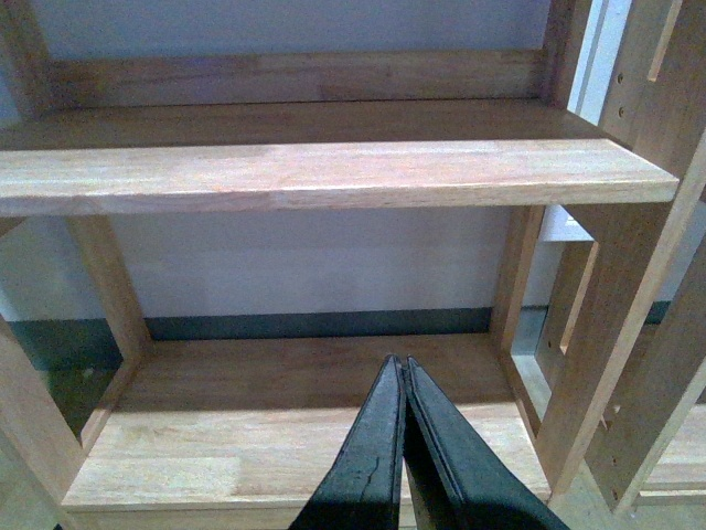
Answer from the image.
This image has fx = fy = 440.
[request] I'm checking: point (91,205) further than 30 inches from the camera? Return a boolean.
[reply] False
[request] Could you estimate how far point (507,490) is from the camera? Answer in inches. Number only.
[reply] 2.5
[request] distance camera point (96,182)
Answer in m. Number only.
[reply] 0.343
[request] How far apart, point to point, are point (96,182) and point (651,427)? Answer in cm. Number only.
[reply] 63.9
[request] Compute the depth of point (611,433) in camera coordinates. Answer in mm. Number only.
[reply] 594
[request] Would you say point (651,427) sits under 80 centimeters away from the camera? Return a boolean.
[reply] True
